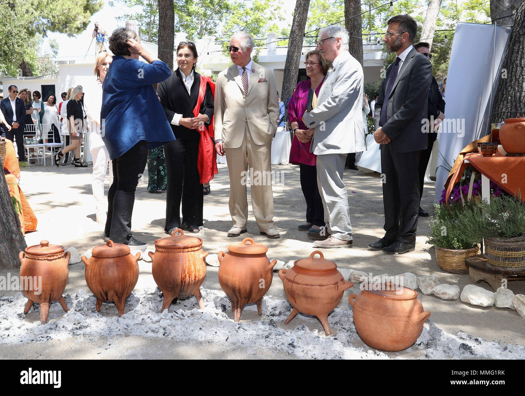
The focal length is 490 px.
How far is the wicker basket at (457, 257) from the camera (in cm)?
426.2
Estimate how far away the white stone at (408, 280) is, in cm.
380.1
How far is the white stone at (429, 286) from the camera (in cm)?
375.6
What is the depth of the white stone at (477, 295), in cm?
353.1
